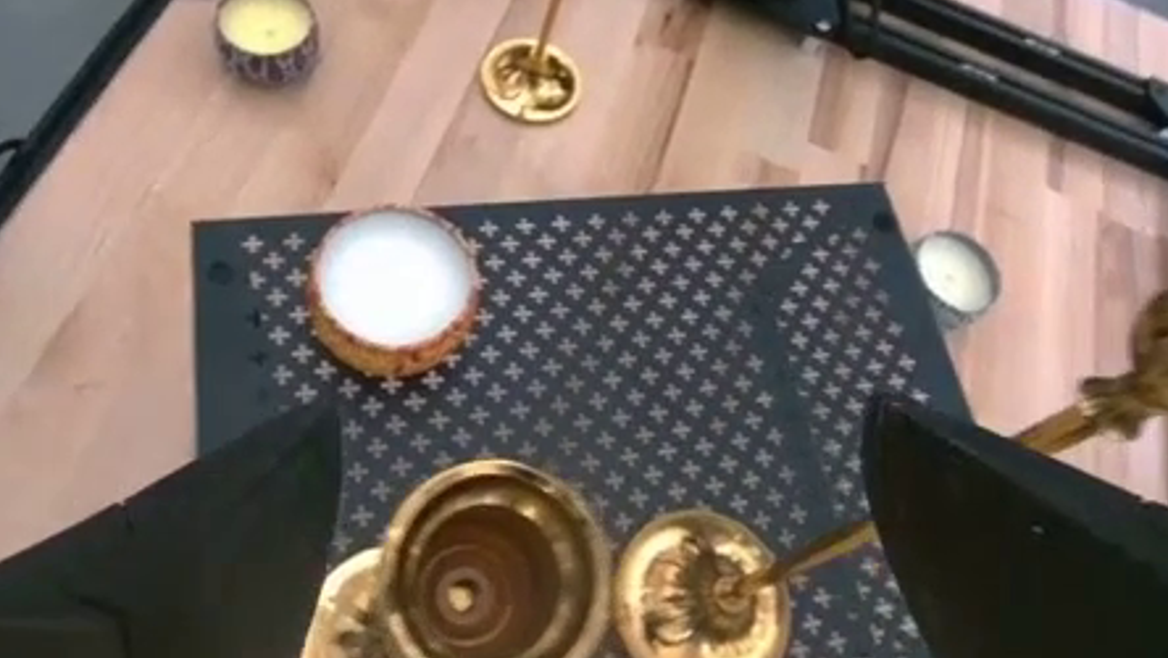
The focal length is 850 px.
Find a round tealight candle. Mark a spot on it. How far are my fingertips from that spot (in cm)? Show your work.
Where the fingertips would meet: at (611, 431), depth ~ 10.9 cm
Round tealight candle: at (953, 264), depth ~ 53.7 cm
Ahead = object depth - fingertip depth = 53.7 - 10.9 = 42.8 cm
Right of the fingertips ~ 25.8 cm
Down from the fingertips ~ -3.2 cm
Distance = sqrt(ahead**2 + right**2 + down**2) = sqrt(42.8**2 + 25.8**2 + (-3.2)**2) = 50.1 cm
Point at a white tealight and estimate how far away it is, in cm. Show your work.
Pixel: (393, 264)
Edge pixels: (319, 278), (469, 278)
Apparent span = 469 - 319 = 150 px
Physical span ~ 5.4 cm
Distance from the camera = focal length * physical span / apparent span = 850 * 5.4 / 150 = 30.6 cm
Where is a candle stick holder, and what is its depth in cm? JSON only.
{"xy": [527, 72], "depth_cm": 56.8}
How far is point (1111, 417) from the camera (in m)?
0.14
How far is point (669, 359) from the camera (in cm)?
35.6
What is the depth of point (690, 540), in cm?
31.4
